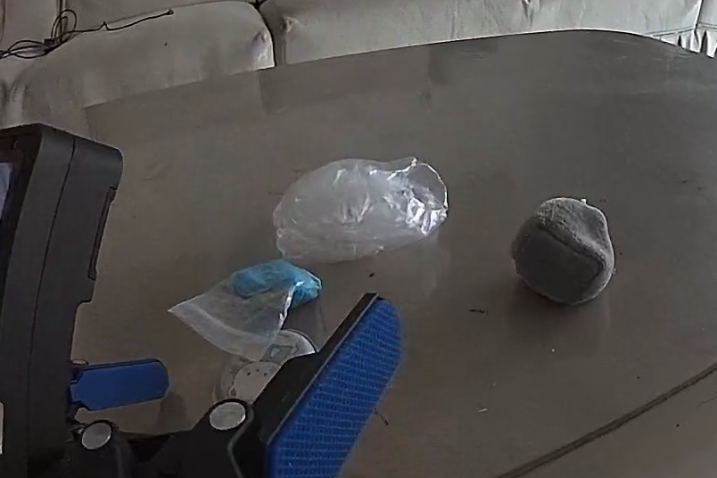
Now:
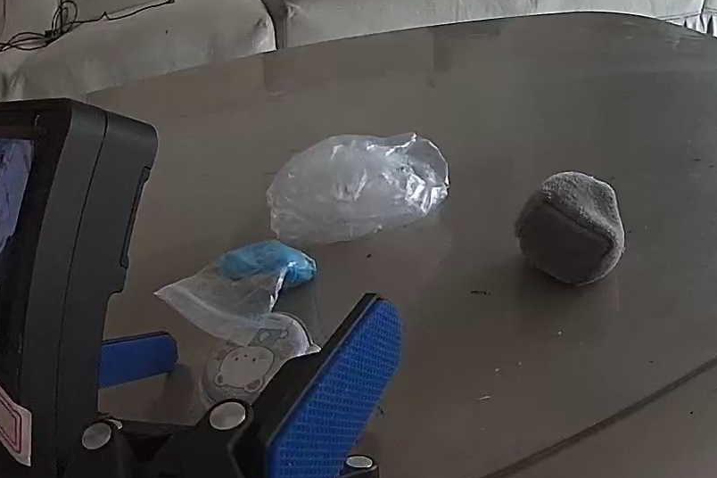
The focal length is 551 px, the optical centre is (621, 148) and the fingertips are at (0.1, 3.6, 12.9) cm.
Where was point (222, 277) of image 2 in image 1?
[233, 295]
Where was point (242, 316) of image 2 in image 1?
[252, 332]
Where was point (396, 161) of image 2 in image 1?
[397, 185]
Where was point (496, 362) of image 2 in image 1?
[492, 377]
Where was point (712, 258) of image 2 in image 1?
[699, 278]
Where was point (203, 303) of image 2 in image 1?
[215, 320]
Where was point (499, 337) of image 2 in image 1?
[495, 353]
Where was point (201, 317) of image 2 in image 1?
[214, 333]
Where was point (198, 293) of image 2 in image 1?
[210, 311]
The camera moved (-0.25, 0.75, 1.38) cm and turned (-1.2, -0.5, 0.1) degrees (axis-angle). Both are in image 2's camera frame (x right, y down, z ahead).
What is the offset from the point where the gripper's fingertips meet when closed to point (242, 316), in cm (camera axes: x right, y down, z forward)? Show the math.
Match in image 1: (252, 332)
Lens distortion: significant, but it mostly cancels in the depth
Without the rotation = (252, 332) rotated by (1.2, 0.5, -0.1) degrees = (262, 319)
Parallax in x = 262 - 242 = 20 px
Pixels from centre = 262 - 621 = -359 px
Depth = (focal length × move right - pixels from centre × move ahead) / parallax = (551 × (-0.25) - (-359) × 1.38) / 20 = (-137.75 - (-495.42)) / 20 = 357.67 / 20 = 17.9 cm
Right of the camera ≈ -15.7 cm
Down from the camera ≈ 6.9 cm
Offset = (right, down, depth) - fingertips = (-15.7, 6.9, 17.9) - (0.1, 3.6, 12.9) = (-15.8, 3.3, 5.0) cm
Would closing now pinch that exact spot? no
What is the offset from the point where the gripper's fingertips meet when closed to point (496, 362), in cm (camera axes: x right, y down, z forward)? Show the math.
Match in image 1: (492, 377)
Lens distortion: too large to triangulate
Estimated depth ≈ 21.3 cm
Right of the camera ≈ -5.2 cm
Down from the camera ≈ 8.9 cm
Offset = (right, down, depth) - fingertips = (-5.2, 8.9, 21.3) - (0.1, 3.6, 12.9) = (-5.3, 5.3, 8.4) cm
Would closing now pinch that exact spot? no
